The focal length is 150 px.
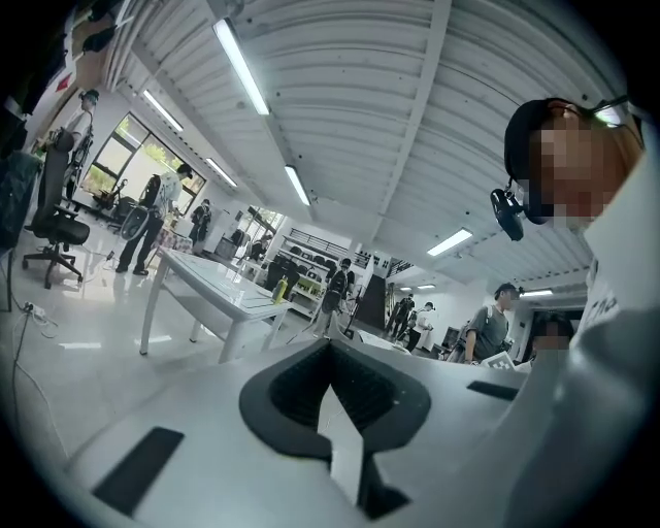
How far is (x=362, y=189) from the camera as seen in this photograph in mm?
2740

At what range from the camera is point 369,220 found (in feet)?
12.095

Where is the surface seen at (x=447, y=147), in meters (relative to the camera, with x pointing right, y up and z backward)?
(1.348, 1.325, -1.264)

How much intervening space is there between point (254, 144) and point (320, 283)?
11.437 feet

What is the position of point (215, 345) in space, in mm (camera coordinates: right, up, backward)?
(-1105, -799, -1218)

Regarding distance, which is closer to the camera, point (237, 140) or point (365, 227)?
point (237, 140)

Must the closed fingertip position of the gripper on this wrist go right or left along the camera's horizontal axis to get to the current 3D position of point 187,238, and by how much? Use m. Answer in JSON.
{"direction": "left", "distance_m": 2.272}

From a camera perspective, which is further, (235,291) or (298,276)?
(298,276)

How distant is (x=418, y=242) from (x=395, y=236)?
594 mm

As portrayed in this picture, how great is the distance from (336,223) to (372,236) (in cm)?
121.5

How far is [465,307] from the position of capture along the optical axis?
10.836 feet

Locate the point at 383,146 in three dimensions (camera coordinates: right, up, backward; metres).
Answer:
(0.720, 1.547, -1.702)

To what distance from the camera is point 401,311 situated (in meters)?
5.100

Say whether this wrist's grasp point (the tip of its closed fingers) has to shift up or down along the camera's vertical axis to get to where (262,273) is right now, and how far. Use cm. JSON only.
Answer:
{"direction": "down", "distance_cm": 17.1}

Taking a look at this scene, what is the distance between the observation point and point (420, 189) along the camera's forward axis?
2067 millimetres

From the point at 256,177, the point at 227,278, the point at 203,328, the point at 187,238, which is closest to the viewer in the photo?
the point at 227,278

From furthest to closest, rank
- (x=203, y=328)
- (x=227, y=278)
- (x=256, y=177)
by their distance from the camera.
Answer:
(x=256, y=177) > (x=203, y=328) > (x=227, y=278)

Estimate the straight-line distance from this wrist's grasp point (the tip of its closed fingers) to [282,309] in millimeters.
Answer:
880

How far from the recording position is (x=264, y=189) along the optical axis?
4.215 meters

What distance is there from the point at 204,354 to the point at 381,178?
3.174 metres

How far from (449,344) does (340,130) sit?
5304 mm

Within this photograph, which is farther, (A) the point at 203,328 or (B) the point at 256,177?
(B) the point at 256,177

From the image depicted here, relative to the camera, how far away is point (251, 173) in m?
3.578

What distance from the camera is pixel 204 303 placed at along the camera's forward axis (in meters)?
0.820

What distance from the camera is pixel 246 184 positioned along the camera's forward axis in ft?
12.672

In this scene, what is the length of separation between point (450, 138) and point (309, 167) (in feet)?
7.675

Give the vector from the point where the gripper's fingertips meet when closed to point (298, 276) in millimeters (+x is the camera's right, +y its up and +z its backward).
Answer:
(-481, -147, -2321)
